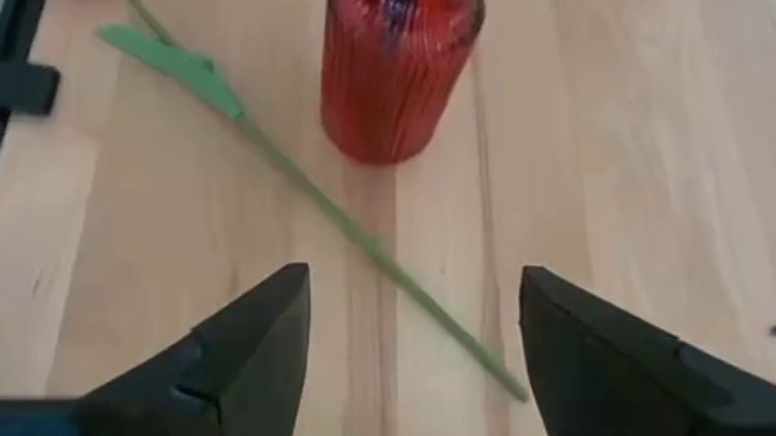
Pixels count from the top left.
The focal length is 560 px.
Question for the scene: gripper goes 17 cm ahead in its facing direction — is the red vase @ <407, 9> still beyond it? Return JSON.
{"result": false}
